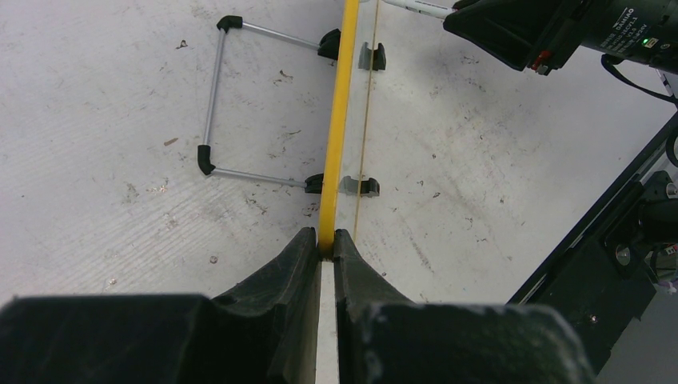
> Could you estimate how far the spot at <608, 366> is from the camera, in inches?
17.5in.
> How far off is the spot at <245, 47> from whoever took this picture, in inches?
13.2in.
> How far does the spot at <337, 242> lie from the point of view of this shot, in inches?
4.9in.
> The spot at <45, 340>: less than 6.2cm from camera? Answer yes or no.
Yes.
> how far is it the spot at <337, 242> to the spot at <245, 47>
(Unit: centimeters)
28.0cm.
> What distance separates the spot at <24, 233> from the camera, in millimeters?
257mm.
